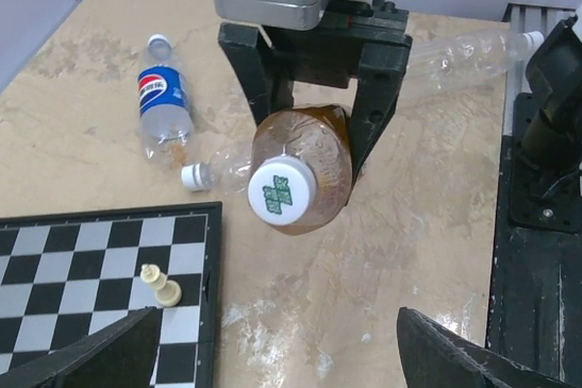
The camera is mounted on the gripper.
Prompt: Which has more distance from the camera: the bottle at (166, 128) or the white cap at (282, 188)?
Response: the bottle

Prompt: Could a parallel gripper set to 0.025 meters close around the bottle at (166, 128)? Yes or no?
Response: no

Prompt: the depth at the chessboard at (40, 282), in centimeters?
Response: 42.3 centimeters

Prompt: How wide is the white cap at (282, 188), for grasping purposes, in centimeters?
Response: 3.2 centimeters

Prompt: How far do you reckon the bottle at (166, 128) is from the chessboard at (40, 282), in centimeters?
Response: 22.0 centimeters

